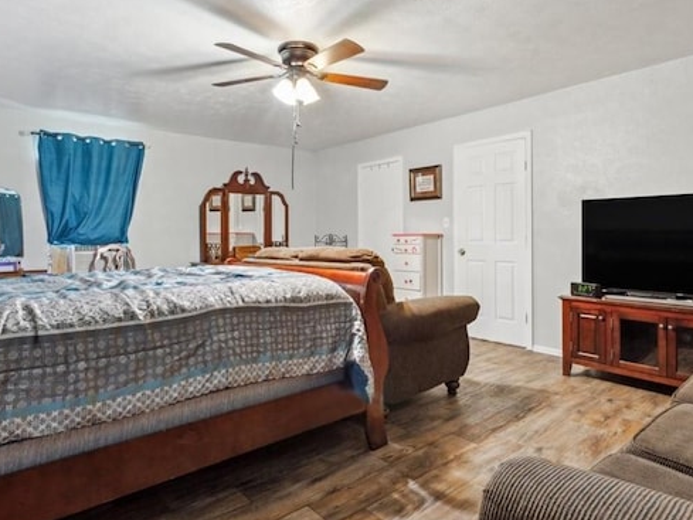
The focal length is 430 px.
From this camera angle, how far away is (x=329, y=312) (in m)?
2.11

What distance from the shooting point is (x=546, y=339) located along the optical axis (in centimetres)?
417

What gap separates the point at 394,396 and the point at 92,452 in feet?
5.43

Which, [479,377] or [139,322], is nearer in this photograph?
[139,322]

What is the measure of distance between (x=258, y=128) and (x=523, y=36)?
123 inches

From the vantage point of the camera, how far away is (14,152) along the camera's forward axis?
4.13 meters

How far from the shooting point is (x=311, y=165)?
656cm

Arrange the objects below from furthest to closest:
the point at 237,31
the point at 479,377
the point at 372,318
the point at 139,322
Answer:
the point at 479,377
the point at 237,31
the point at 372,318
the point at 139,322

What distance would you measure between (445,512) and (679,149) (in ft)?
10.5

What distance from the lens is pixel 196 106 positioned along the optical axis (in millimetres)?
4183

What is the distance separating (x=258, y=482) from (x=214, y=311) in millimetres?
819

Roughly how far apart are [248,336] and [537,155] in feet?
11.4

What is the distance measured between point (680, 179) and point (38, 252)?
228 inches

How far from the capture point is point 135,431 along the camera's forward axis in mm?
1538

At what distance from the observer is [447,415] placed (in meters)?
2.67

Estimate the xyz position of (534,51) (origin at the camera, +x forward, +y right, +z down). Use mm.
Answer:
(3091, 1329, -1480)

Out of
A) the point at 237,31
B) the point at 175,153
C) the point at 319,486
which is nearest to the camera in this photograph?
the point at 319,486

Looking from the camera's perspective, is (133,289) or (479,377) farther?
(479,377)

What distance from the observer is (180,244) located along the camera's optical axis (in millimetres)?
5350

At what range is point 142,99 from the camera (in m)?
3.91

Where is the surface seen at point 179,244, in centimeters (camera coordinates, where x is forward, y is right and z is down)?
(534, -212, -20)

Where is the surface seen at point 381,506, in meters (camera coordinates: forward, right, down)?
(1.78, 0.14, 0.99)

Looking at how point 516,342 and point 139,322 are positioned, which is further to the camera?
point 516,342
